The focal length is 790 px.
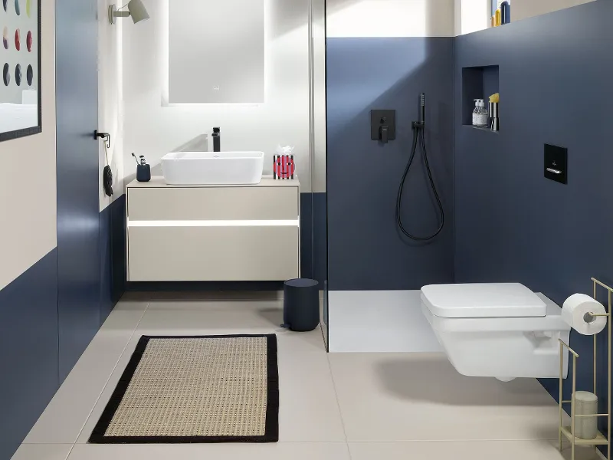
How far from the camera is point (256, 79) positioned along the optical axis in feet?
16.8

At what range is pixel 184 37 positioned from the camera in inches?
201

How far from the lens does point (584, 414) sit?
2754 millimetres

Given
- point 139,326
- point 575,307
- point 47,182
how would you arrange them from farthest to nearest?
1. point 139,326
2. point 47,182
3. point 575,307

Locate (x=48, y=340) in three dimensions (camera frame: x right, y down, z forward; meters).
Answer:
(-1.07, 0.46, 3.29)

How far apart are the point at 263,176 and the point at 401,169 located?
903 mm

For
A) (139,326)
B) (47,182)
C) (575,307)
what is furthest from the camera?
(139,326)

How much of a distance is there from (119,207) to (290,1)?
1717 mm

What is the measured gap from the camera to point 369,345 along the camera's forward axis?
13.7 feet

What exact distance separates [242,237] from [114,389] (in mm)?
1552

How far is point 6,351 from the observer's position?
2.73m

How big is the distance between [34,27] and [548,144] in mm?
2112

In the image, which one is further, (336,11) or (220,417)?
(336,11)

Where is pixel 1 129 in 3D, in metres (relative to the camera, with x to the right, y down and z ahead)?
(-0.99, -0.33, 2.58)

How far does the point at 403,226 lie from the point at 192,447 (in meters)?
2.67

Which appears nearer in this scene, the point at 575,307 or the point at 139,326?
the point at 575,307

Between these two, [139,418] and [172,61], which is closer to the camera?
[139,418]

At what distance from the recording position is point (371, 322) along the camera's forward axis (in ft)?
15.2

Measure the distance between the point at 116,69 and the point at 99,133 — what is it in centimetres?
75

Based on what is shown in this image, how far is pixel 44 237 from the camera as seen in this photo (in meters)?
3.22

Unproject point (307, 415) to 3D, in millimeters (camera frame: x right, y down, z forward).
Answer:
(5, 757, 3242)

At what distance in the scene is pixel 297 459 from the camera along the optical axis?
2838mm

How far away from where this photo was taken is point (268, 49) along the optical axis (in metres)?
5.14
